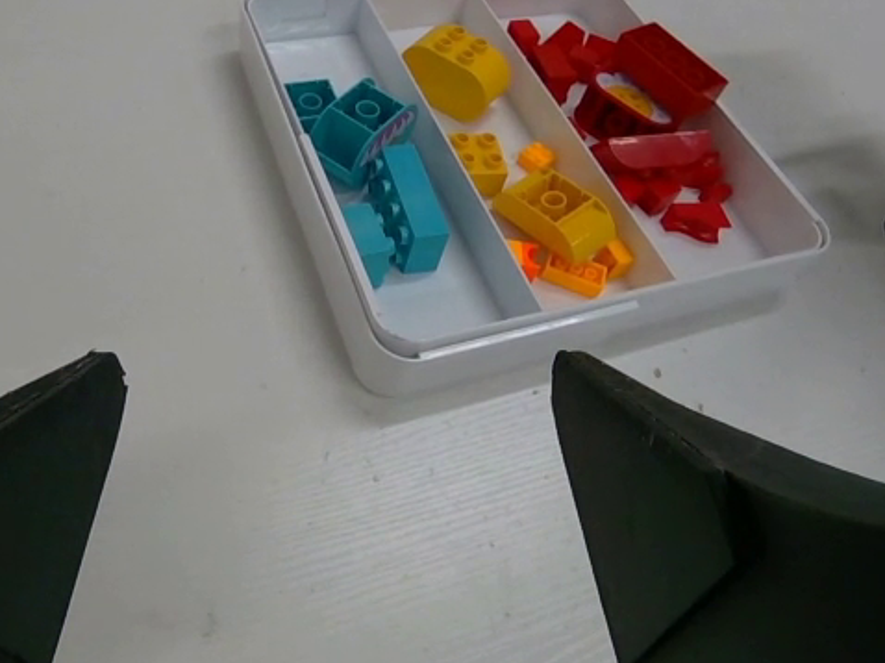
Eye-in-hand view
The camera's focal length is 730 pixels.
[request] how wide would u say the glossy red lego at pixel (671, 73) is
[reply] about 3.6 cm
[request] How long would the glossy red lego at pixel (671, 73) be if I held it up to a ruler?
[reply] about 7.0 cm
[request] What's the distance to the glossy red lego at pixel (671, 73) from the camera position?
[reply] about 43.0 cm
